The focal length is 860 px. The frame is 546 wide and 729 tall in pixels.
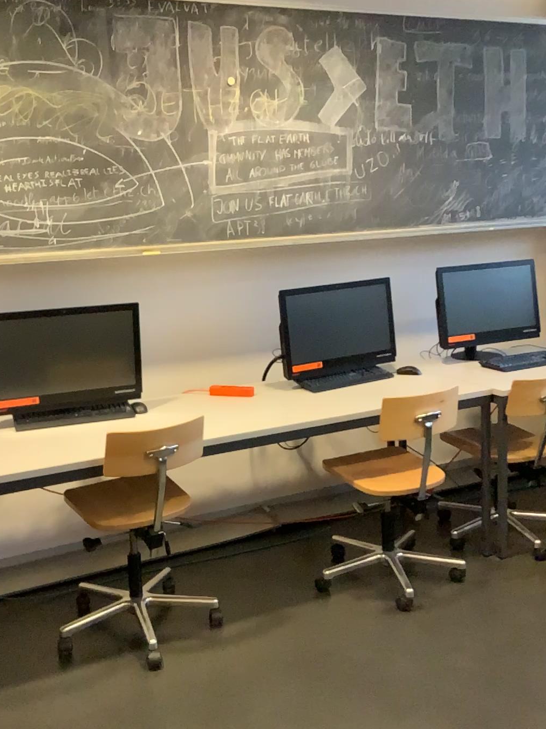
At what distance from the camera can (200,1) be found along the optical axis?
11.6 ft

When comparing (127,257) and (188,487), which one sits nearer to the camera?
(127,257)

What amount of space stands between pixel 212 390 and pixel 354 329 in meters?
0.72

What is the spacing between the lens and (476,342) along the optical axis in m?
4.30

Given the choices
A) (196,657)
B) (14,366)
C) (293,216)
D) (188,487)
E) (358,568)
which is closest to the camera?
(196,657)

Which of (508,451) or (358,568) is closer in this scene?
(358,568)

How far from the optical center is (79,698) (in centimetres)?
278

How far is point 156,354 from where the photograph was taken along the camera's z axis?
3.90m

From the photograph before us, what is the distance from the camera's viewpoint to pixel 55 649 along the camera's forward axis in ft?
10.0

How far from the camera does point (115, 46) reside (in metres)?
3.31

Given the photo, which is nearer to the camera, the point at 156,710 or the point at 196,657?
the point at 156,710

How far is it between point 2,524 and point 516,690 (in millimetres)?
2185

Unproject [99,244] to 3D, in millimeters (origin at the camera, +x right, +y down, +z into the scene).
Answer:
(-694, -478, 3405)

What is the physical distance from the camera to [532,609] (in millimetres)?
3266

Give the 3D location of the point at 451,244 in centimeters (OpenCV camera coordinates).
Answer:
(92, -61, 442)

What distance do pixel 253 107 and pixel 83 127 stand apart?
30.1 inches

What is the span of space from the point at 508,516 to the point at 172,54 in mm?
2491

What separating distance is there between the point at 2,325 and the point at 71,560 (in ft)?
3.50

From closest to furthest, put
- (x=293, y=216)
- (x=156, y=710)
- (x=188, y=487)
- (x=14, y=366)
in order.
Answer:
(x=156, y=710), (x=14, y=366), (x=293, y=216), (x=188, y=487)

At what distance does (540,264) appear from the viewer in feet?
15.3

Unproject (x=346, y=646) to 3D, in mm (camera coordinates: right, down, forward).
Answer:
(251, 966, 3054)

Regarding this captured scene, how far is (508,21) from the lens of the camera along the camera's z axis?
426 centimetres

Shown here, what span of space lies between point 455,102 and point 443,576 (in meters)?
2.22
